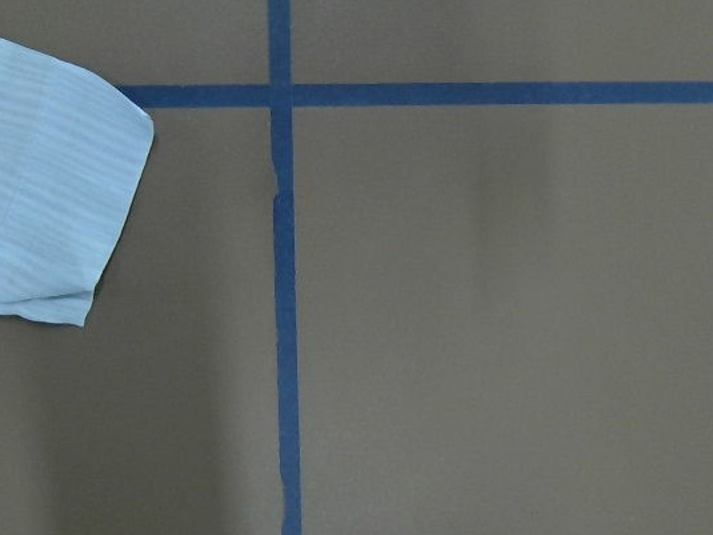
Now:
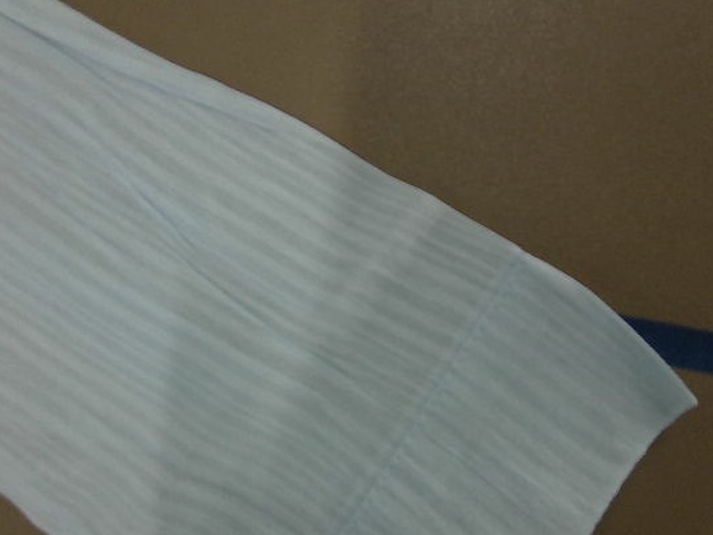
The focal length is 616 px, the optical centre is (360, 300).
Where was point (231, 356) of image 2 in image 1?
out of view
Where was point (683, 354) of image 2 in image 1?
[153, 99]
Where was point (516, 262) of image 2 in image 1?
[57, 66]
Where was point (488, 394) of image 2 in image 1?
[61, 140]
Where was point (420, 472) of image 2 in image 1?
[35, 189]
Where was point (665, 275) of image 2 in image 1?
[136, 60]
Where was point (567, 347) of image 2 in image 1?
[94, 107]
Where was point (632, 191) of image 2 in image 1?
[109, 18]
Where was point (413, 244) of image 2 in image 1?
[1, 67]
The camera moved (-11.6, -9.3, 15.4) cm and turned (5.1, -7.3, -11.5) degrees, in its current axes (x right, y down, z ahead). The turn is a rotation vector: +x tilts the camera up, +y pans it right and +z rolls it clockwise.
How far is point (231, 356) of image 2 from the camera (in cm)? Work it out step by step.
In image 1: out of view, so can't triangulate
Estimated depth ≈ 15.5 cm
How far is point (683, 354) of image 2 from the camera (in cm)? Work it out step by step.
In image 1: (153, 99)
Lens distortion: small
With the camera's turn undone = (153, 99) rotated by (-5.1, 7.3, 11.5) degrees = (277, 135)
Disparity in x = 277 - 683 = -406 px
Pixels from centre = 277 - 360 = -83 px
Depth = (focal length × move right - pixels from centre × move ahead) / disparity = (616 × (-11.6) - (-83) × 15.4) / (-406) = (-7145.6 - (-1278.2)) / (-406) = -5867.4 / (-406) = 14.5 cm
